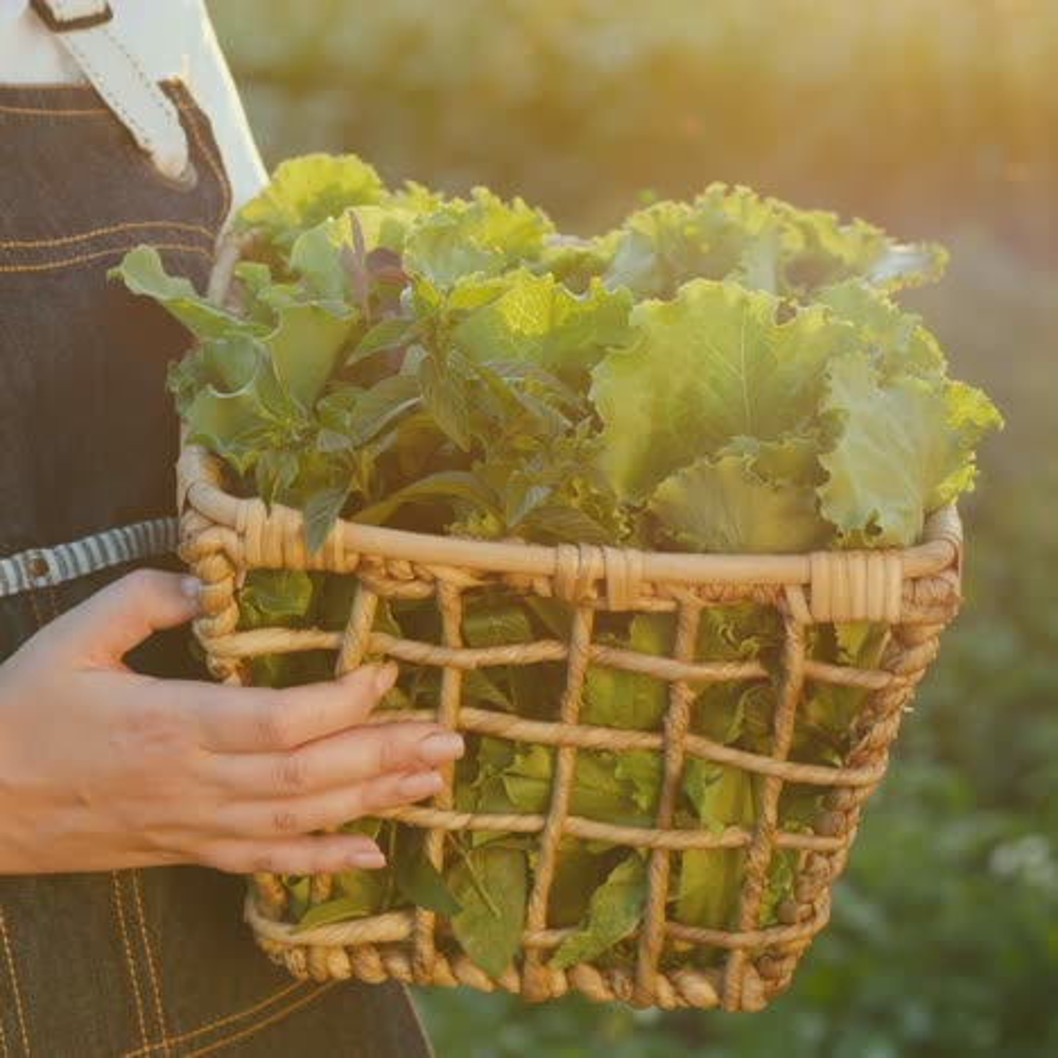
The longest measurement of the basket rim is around 0.25 m.
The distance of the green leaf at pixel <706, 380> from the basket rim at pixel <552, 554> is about 0.10 m.
